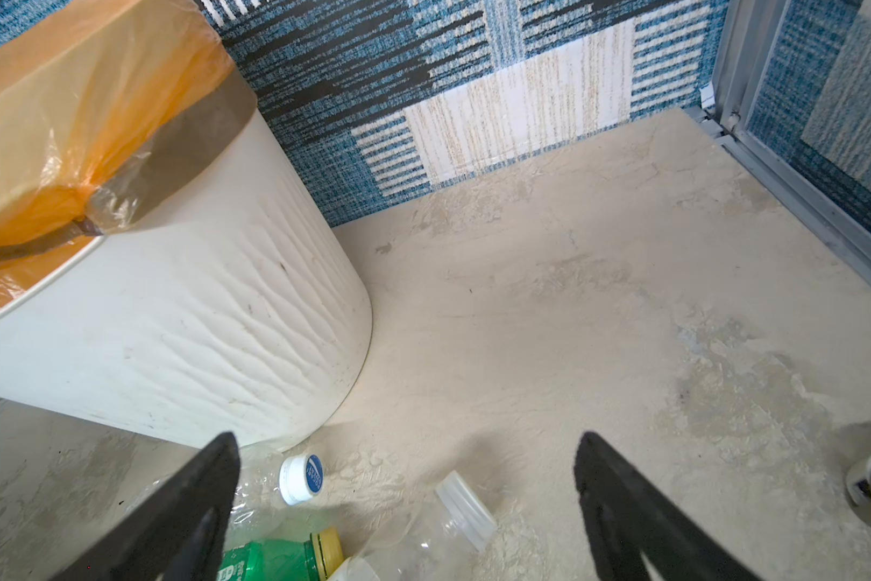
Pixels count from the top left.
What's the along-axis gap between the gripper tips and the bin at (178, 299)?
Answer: 10.9 centimetres.
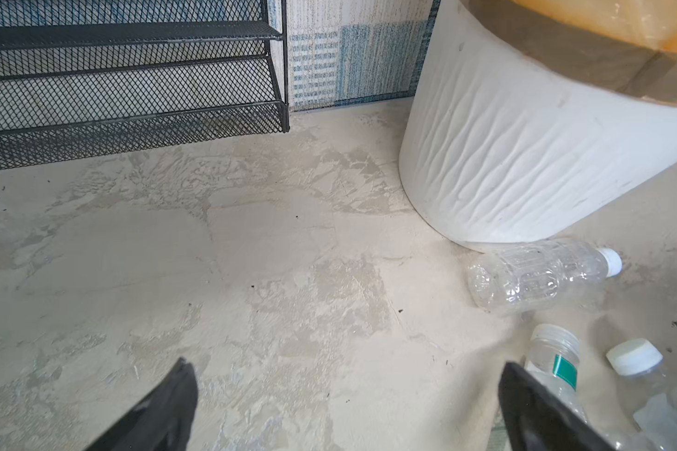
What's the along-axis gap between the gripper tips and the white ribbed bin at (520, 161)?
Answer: 16.7 centimetres.
